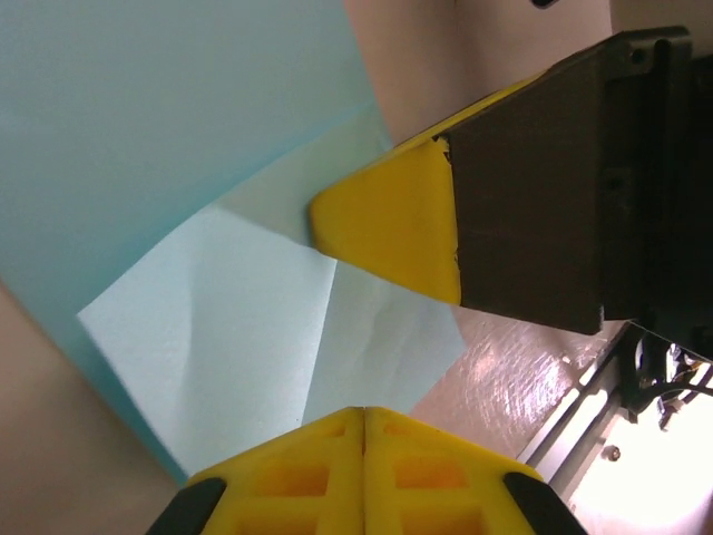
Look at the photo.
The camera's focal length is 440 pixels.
1. what depth is the point at (216, 365) at
In centimeters, please. Just the number.
10.6
2. What is the distance between the camera and the point at (348, 246)? In centimeters, please. Just the number.
10.7
3. What's the spatial distance between the point at (111, 320) and the point at (116, 186)? In centimeters, please. Just the number.
2.7
4. Say how far the point at (216, 365) is from the point at (598, 120). In centimeters, please. Just the number.
9.9
